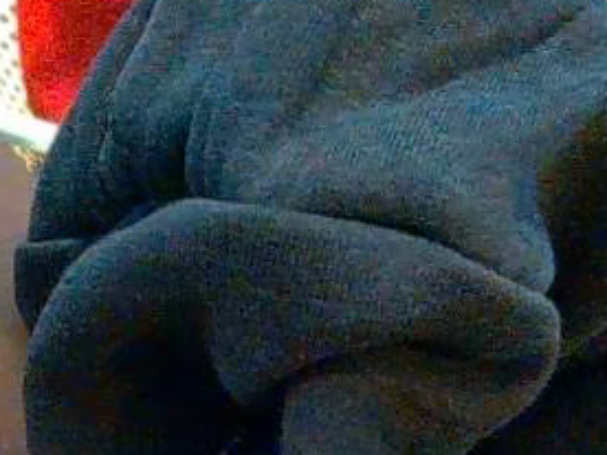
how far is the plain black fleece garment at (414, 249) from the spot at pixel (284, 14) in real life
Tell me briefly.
Around 3.0 centimeters, point to point.
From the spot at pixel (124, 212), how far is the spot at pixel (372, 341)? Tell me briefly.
Roughly 4.5 centimeters.
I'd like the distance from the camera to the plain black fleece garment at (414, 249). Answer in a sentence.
That's 7.3 centimeters.
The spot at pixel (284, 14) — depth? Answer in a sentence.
That's 9.0 centimeters.
